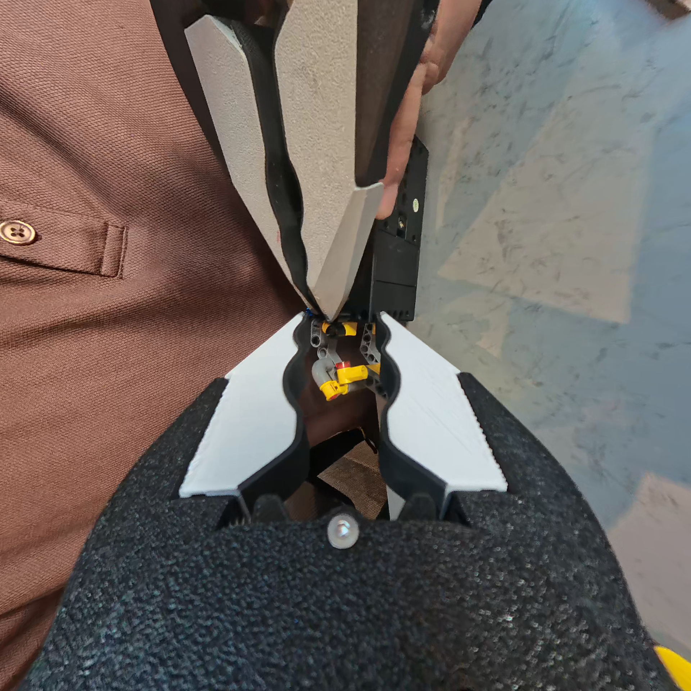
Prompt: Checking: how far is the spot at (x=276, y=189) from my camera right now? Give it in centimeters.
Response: approximately 10.5 cm

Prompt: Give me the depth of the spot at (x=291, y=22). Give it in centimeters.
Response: approximately 6.9 cm

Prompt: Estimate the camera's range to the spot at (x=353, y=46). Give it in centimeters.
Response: approximately 6.5 cm

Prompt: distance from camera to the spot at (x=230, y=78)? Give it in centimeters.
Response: approximately 8.8 cm

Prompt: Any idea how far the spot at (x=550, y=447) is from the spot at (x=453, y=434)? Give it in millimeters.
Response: approximately 111 mm

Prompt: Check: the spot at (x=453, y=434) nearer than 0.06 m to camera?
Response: no

